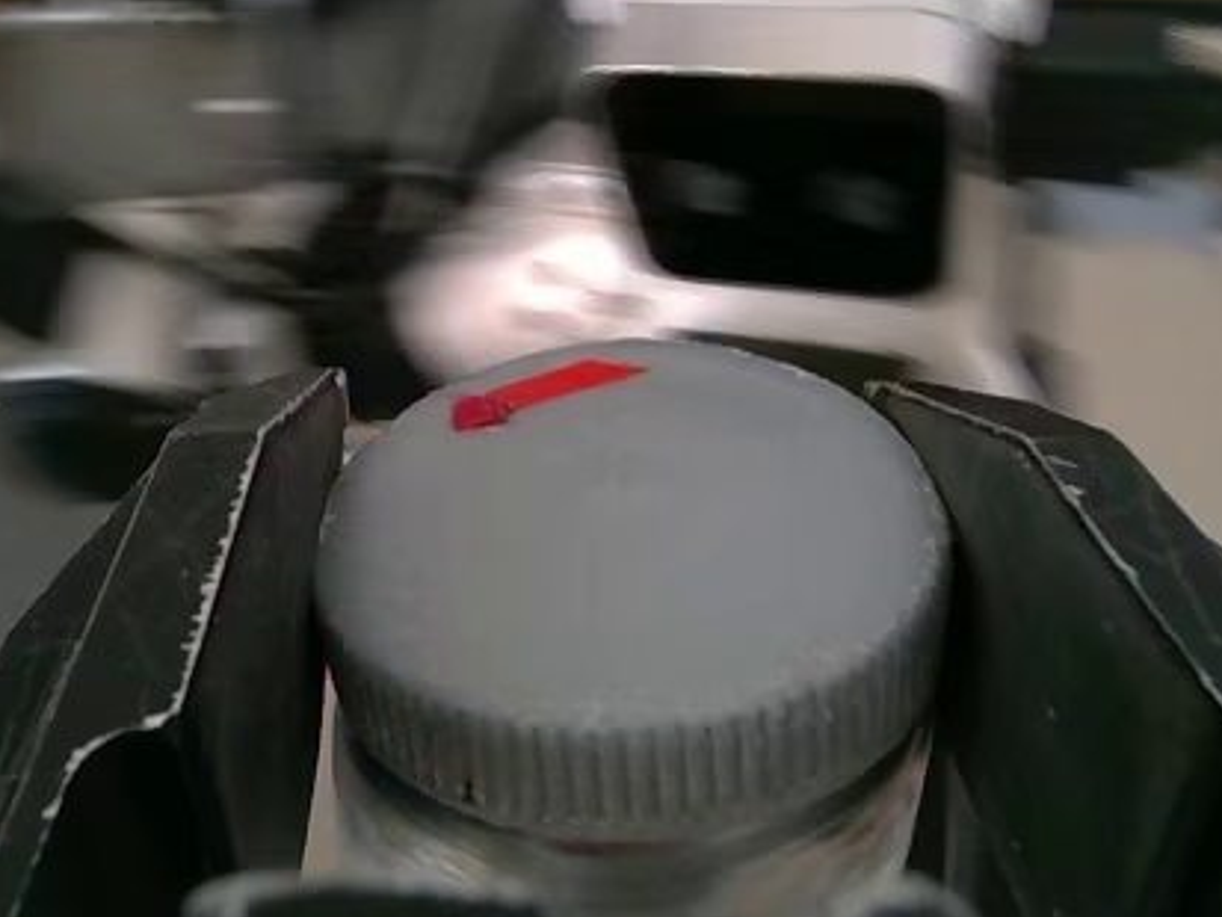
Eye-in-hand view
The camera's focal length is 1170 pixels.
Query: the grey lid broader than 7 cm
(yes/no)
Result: No.
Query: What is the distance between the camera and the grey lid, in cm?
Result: 7.8
